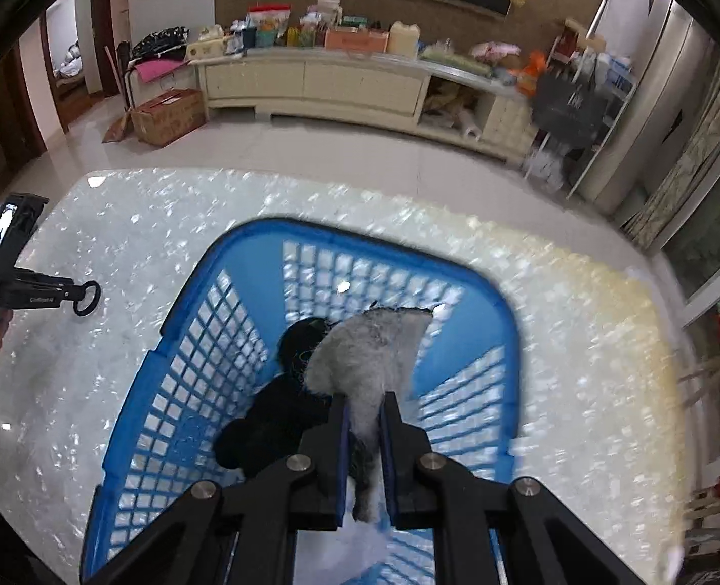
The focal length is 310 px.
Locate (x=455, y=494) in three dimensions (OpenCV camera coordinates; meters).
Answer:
(0.023, 0.047, 0.059)

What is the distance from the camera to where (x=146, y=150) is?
1222 mm

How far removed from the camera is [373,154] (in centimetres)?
127.7

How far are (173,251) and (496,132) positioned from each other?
154.2 centimetres

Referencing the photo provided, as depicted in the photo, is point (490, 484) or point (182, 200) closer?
point (490, 484)

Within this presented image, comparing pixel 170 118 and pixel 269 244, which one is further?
pixel 170 118

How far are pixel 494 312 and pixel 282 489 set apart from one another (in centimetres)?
16.0

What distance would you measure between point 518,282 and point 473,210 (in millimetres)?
903

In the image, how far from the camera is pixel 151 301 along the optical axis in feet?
0.912

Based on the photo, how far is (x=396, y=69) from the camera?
113.1 cm

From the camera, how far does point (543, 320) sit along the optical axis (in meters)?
0.319

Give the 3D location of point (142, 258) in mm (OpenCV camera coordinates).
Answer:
(-264, -48, 309)

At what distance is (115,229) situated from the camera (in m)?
0.333

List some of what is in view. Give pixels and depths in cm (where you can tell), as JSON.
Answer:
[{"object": "grey fluffy cloth", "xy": [371, 352]}, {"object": "table", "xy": [82, 383]}, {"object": "blue basket", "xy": [359, 241], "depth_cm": 18.3}]

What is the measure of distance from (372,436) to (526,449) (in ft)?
0.728

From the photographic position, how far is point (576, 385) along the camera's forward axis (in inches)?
10.81

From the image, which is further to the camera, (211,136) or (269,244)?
(211,136)

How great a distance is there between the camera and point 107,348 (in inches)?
9.44
